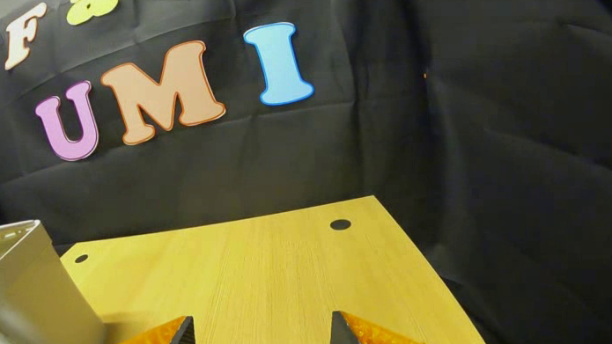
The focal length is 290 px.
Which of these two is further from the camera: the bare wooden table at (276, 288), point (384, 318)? The bare wooden table at (276, 288), by depth.
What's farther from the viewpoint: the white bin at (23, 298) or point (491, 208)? Probably point (491, 208).
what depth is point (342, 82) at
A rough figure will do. Its depth is about 82 centimetres.
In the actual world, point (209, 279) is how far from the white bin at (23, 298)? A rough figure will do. Estimated: 38 centimetres.
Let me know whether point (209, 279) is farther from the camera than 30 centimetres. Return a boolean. true
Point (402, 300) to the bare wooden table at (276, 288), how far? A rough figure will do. Just about 23 centimetres.
